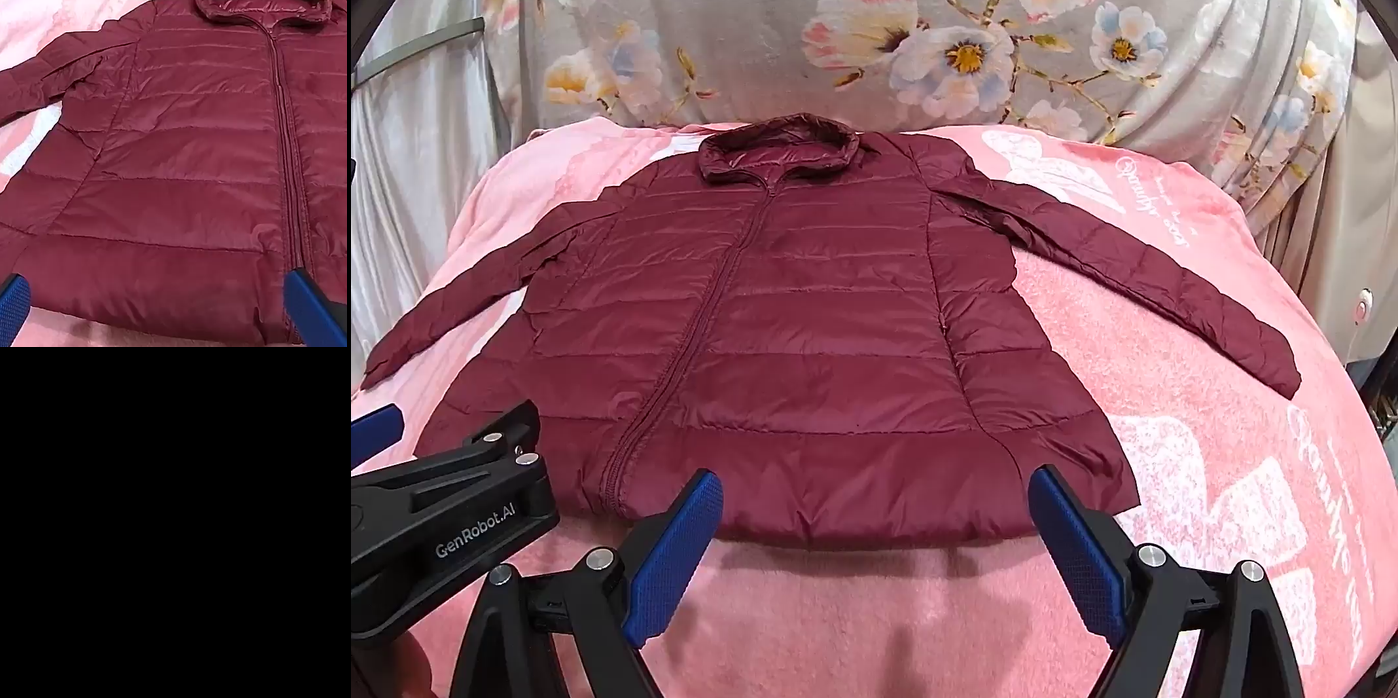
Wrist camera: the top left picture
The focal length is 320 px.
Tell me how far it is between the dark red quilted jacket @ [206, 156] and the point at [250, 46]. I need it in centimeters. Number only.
22.8

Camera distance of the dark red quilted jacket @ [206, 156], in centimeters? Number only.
26.1

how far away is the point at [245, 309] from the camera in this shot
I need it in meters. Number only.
0.158

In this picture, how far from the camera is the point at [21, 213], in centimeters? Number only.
24.4

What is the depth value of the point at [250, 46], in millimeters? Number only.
402

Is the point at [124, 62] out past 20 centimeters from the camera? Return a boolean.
true

